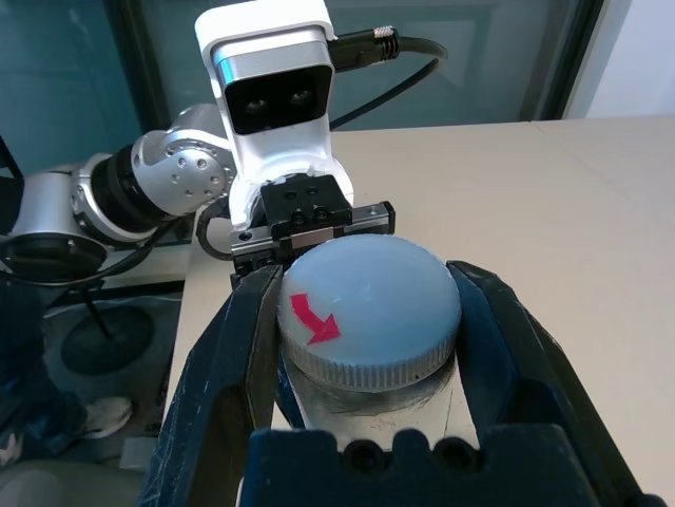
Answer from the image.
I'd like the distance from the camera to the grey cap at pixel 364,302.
approximately 4.4in
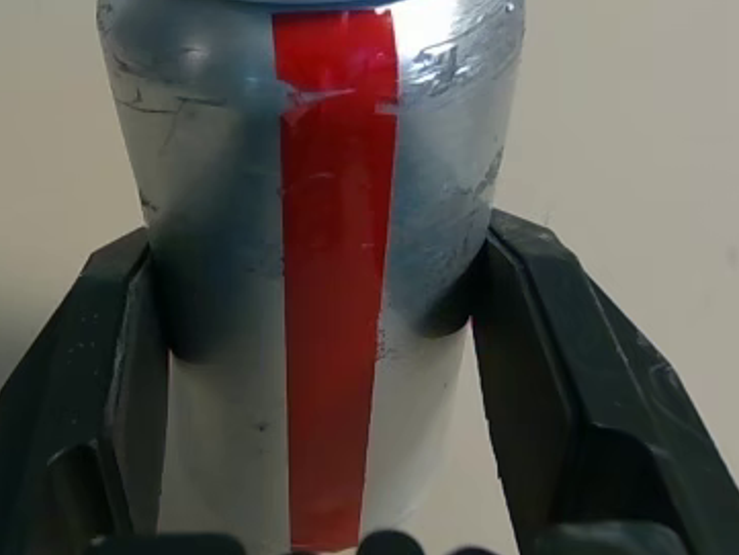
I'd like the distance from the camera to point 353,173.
approximately 3.5in
